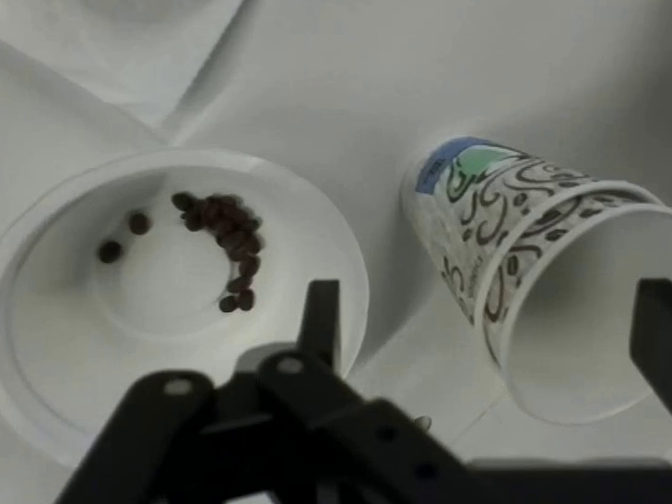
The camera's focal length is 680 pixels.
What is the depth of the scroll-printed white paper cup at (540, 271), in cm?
23.9
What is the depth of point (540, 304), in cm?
27.8
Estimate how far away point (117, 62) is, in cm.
26.5
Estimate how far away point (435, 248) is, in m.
0.298
